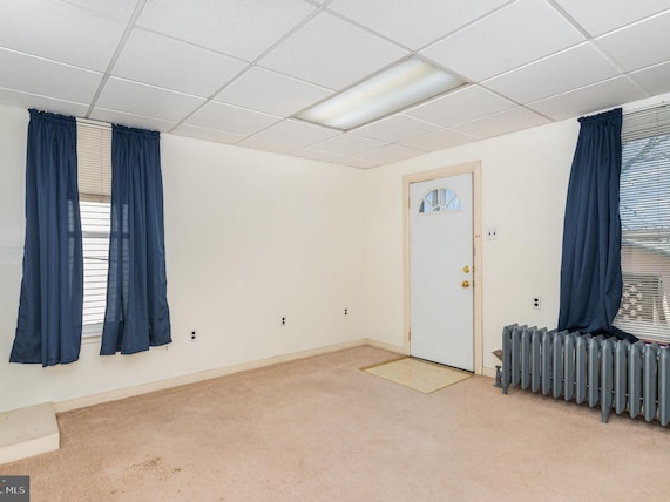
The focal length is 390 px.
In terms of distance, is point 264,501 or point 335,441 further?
point 335,441

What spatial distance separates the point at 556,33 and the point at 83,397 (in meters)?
4.41

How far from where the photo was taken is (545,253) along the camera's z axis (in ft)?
12.7

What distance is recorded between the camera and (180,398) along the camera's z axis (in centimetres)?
360

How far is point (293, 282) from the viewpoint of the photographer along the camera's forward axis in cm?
490

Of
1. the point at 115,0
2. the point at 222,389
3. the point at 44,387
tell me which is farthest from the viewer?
the point at 222,389

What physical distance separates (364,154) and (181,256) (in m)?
2.43

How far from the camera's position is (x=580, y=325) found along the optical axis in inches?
138

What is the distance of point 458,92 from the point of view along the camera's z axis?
118 inches

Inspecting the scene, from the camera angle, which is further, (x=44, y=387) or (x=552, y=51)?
(x=44, y=387)

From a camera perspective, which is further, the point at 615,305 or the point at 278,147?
the point at 278,147

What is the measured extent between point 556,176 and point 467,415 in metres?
2.36

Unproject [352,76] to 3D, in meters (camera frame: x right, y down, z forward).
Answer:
(0.12, -1.20, 2.70)

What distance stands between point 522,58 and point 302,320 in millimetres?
3632

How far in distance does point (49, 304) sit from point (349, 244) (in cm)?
351

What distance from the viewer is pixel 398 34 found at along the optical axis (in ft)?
7.18

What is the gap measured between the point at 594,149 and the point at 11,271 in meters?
4.96

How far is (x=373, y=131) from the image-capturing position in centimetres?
391

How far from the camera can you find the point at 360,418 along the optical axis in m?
3.21

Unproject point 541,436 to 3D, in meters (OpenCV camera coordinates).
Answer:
(1.49, 1.34, 2.87)

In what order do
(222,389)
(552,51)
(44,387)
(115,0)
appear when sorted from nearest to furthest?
(115,0) → (552,51) → (44,387) → (222,389)

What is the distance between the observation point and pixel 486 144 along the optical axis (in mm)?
4284

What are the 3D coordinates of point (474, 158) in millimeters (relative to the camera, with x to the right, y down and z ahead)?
(1541, -1020, 4383)
